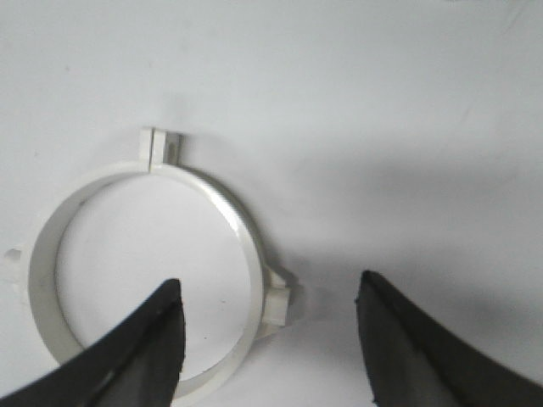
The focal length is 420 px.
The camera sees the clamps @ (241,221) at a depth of 19.0 centimetres.
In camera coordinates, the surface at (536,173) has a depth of 19.0 centimetres.
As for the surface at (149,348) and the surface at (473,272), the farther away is the surface at (473,272).
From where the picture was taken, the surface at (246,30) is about 20.5 centimetres away.
